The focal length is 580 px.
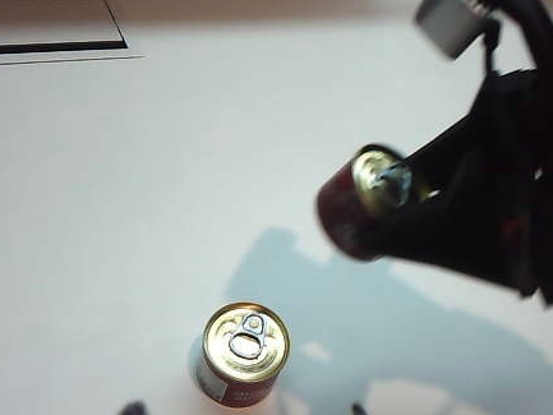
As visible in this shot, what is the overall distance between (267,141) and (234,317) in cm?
22.2

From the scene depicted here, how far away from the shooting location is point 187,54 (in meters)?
0.61

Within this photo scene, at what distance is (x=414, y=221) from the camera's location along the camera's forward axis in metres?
0.27

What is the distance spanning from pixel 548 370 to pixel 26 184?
422 millimetres

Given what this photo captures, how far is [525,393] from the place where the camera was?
1.380 feet

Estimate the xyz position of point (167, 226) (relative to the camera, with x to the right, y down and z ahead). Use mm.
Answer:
(-84, 15, 452)

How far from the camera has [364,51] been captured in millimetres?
694

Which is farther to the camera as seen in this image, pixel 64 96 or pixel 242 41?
pixel 242 41

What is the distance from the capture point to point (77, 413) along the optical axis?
1.141ft

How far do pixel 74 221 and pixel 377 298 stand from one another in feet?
0.77

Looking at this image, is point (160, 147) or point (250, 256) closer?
point (250, 256)

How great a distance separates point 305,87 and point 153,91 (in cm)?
16.1

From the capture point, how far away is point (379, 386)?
1.312ft

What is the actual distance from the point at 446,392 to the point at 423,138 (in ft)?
0.93

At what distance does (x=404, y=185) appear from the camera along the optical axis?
297mm

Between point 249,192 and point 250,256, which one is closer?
point 250,256

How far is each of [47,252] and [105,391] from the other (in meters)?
0.11

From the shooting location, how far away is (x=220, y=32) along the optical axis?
0.65 m

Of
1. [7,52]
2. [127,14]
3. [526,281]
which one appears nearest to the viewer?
[526,281]

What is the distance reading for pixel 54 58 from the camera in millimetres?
556

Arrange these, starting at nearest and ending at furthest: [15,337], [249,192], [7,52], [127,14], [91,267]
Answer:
[15,337] < [91,267] < [249,192] < [7,52] < [127,14]

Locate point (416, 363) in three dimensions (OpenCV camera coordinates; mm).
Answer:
(102, 113, 418)

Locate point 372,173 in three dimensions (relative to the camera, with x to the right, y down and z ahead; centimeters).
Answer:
(4.9, -1.8, 29.5)
